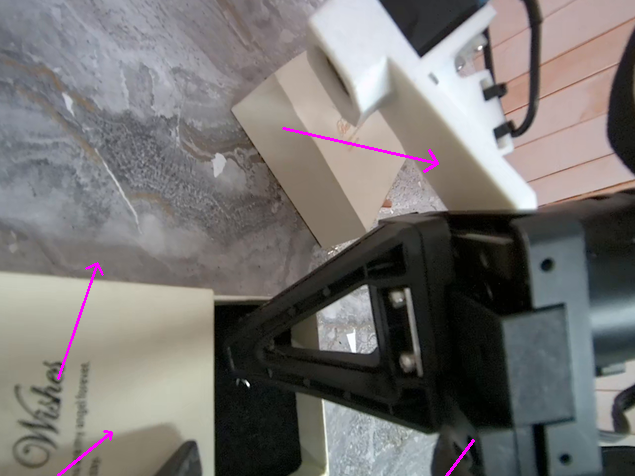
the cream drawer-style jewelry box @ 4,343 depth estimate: 6.8 cm.
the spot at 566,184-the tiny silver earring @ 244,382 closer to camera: The tiny silver earring @ 244,382.
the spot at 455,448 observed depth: 8.4 cm.
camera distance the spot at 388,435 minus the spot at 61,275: 10.8 cm.
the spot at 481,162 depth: 9.3 cm.
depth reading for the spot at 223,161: 17.2 cm.
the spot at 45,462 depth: 6.8 cm.
